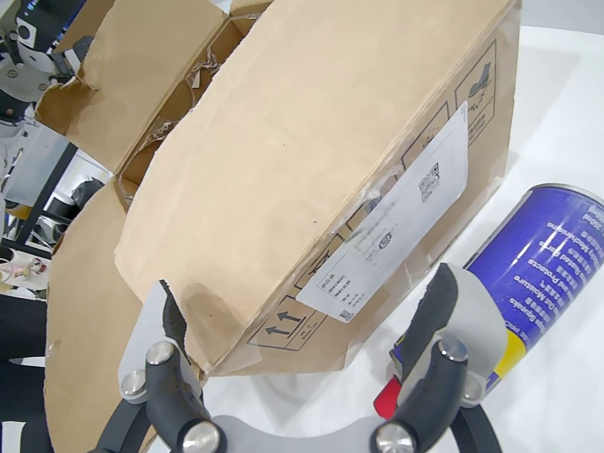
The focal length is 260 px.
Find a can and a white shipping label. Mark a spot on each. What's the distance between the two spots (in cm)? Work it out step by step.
Can: at (557, 236), depth ~ 15.3 cm
White shipping label: at (380, 244), depth ~ 16.1 cm
Offset across the image ~ 10.9 cm
Depth offset = 16.1 - 15.3 = 0.8 cm
Total distance = sqrt(offset across the image**2 + depth offset**2) = sqrt(10.9**2 + 0.8**2) = 10.9 cm
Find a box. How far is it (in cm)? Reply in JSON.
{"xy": [267, 185], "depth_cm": 13.8}
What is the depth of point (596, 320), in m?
0.18
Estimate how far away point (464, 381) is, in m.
0.07
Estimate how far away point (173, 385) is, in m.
0.07
